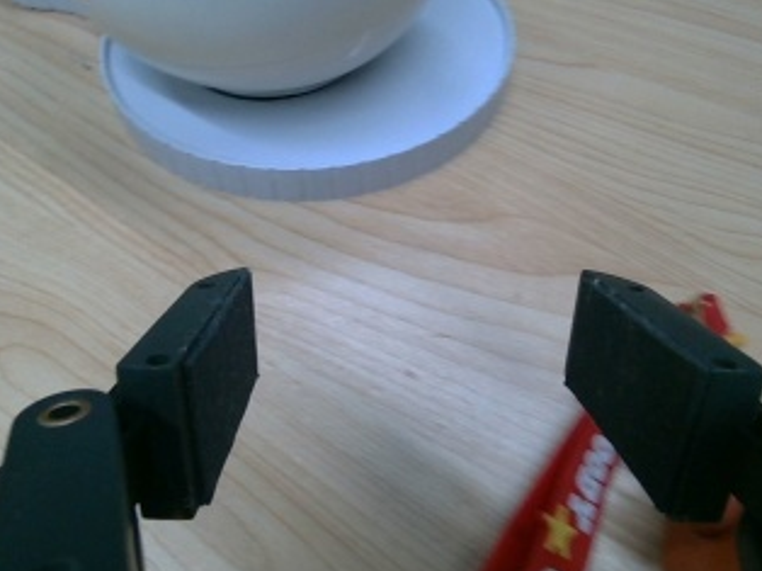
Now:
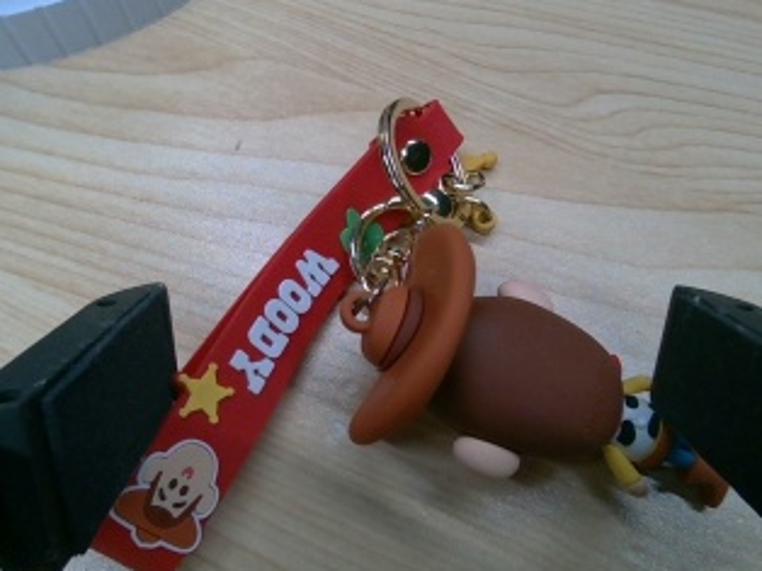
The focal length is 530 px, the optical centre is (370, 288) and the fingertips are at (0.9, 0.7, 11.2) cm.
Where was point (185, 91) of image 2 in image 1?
[466, 239]
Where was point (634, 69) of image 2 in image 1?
out of view
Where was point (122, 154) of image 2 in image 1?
[422, 291]
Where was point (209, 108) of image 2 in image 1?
[489, 258]
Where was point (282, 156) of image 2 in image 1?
[555, 311]
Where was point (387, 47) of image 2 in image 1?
[631, 220]
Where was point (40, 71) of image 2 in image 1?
[342, 205]
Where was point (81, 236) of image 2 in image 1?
[396, 361]
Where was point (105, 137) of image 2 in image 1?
[406, 273]
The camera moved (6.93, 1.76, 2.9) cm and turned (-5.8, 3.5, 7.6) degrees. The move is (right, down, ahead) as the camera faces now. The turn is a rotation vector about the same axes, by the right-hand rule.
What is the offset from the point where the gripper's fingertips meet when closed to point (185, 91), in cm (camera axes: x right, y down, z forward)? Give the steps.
In image 1: (466, 239)
Lens distortion: small
With the camera's turn undone = (466, 239) rotated by (5.8, -3.5, -7.6) degrees = (423, 175)
Parallax in x = 423 - 185 = 238 px
Pixels from centre = 423 - 370 = 53 px
Depth = (focal length * move right - pixels from centre * move ahead) / parallax = (530 * 6.93 - 53 * 2.9) / 238 = (3672.9 - 153.7) / 238 = 3519.2 / 238 = 14.8 cm
Right of the camera = (x - centre x) * depth / focal length = (185 - 370) * 14.8 / 530 = -5.2 cm
Down from the camera = (y - centre y) * depth / focal length = (91 - 288) * 14.8 / 530 = -5.5 cm
From the fingertips = (right, down, depth) - fingertips = (-5.2, -5.5, 14.8) - (0.9, 0.7, 11.2) = (-6.1, -6.2, 3.6) cm
Would the fingertips close on that exact spot? no
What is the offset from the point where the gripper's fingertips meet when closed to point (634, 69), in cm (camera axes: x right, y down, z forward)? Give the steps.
In image 1: out of view, so can't triangulate
Depth ≈ 15.0 cm
Right of the camera ≈ 7.6 cm
Down from the camera ≈ -6.3 cm
From the fingertips = (right, down, depth) - fingertips = (7.6, -6.3, 15.0) - (0.9, 0.7, 11.2) = (6.7, -7.0, 3.8) cm
Would the fingertips close on that exact spot? no
